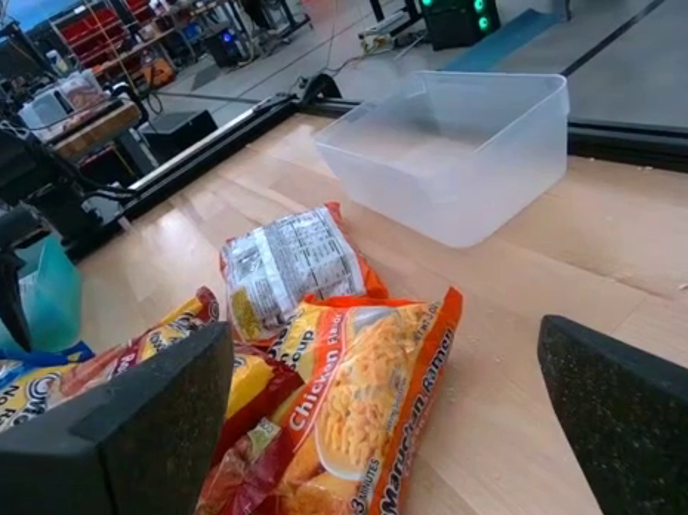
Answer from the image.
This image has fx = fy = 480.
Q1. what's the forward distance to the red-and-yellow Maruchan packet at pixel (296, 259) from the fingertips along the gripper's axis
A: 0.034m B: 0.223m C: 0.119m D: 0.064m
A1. B: 0.223m

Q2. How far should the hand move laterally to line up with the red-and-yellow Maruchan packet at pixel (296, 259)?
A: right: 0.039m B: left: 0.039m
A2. B: left: 0.039m

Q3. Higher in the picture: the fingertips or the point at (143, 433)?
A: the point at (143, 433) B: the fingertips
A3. B: the fingertips

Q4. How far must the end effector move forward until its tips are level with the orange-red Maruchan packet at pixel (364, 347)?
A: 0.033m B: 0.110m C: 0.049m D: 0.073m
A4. B: 0.110m

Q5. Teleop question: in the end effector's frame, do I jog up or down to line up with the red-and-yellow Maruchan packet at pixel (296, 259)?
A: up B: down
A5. B: down

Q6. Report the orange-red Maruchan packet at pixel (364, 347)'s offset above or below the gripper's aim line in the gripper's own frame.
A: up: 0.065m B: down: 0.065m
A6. B: down: 0.065m

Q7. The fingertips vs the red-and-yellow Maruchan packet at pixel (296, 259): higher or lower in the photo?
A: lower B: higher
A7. A: lower

